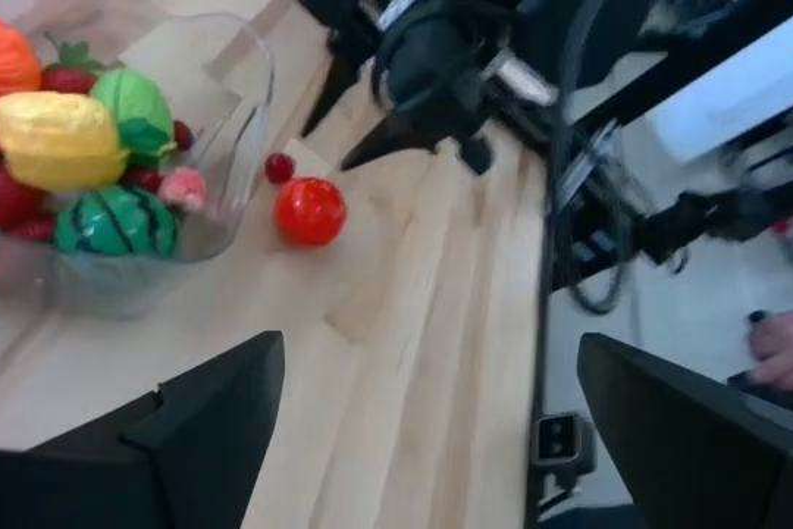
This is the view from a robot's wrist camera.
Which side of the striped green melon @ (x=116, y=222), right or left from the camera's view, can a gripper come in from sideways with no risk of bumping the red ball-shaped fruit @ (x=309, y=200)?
Left
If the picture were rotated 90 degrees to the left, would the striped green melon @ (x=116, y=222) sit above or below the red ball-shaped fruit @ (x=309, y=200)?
Below
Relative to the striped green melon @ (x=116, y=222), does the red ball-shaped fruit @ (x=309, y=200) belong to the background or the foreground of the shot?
The background
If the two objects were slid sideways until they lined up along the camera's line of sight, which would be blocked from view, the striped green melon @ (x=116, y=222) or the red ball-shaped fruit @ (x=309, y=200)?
The red ball-shaped fruit
